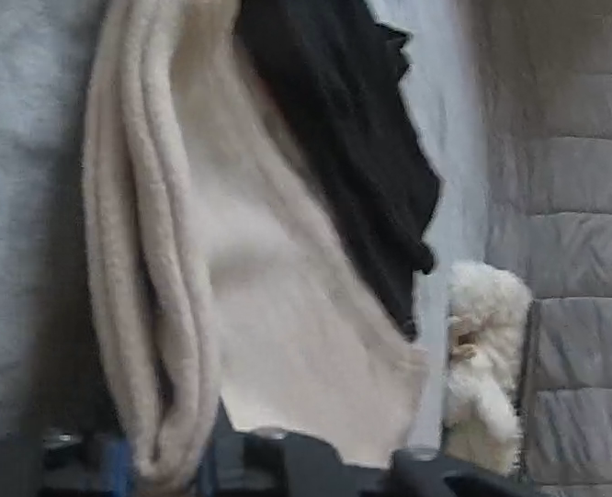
Q: How far does the camera sit from pixel (x=166, y=218)?
A: Looks like 13.9cm.
Q: whether pixel (x=540, y=261) is farther from the viewer than pixel (x=130, y=189)
A: Yes.
Q: Find out if pixel (x=479, y=219) is farther than 200cm from the camera
A: No.
Q: Pixel (x=138, y=344) is how far from the camera?
A: It's roughly 13.2cm from the lens.
Q: distance camera pixel (x=195, y=120)
A: That's 17.7cm.
Q: At what distance from the camera does pixel (x=195, y=386) appear?
A: 13.1cm, roughly.
